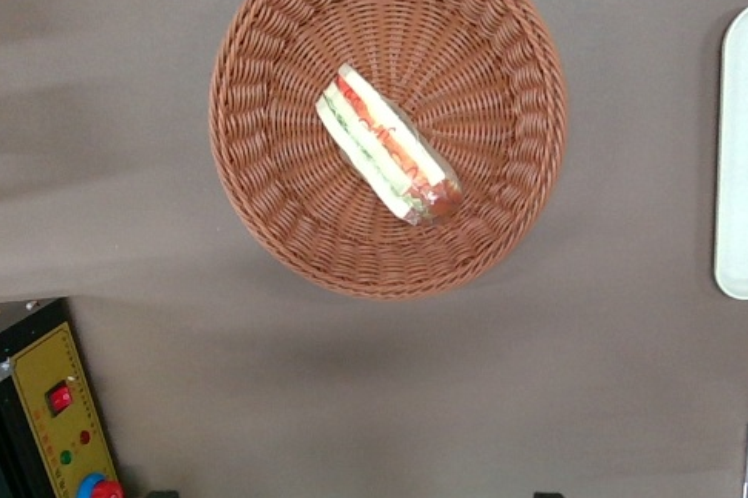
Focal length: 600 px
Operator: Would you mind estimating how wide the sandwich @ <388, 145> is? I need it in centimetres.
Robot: 5.2 cm
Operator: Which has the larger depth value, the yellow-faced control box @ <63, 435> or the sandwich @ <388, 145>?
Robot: The yellow-faced control box
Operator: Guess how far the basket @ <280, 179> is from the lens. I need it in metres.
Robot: 0.545 m
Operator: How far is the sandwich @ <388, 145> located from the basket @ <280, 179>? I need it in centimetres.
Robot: 13.7 cm
